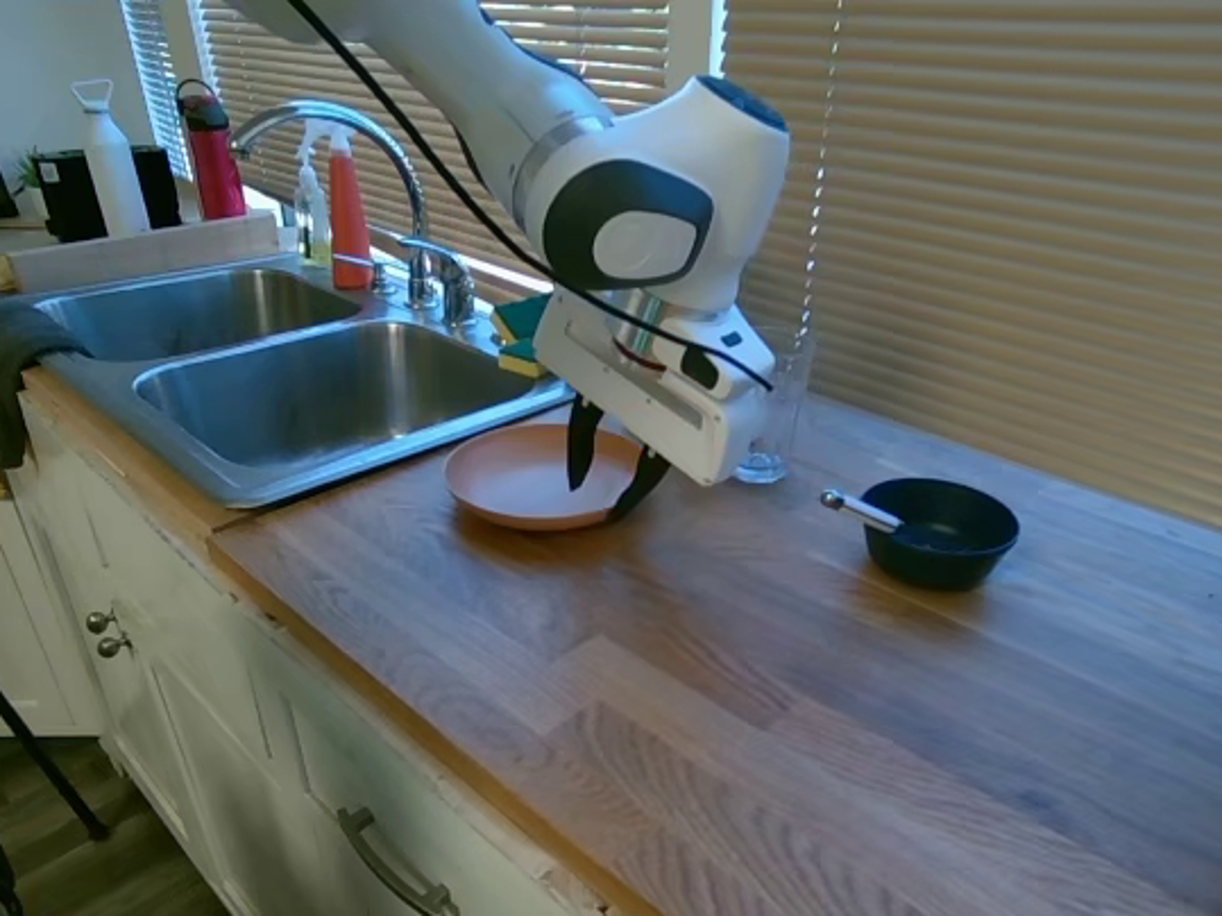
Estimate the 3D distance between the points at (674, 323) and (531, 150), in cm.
14.7
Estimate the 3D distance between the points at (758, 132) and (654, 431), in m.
0.226
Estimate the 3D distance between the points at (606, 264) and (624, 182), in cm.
4.7
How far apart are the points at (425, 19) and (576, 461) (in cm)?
35.2
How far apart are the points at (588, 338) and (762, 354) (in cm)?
14.0
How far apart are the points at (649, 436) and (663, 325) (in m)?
0.101
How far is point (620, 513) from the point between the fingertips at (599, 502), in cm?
3.3
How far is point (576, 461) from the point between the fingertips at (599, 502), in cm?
4.2
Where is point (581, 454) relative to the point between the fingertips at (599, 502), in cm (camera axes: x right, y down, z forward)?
-1.5, -3.9, -2.3
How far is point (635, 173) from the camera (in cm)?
50.6
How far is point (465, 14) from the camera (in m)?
0.512
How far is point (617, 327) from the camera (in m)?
0.636
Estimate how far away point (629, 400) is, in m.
0.686
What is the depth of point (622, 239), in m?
0.522
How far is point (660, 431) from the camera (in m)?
0.678
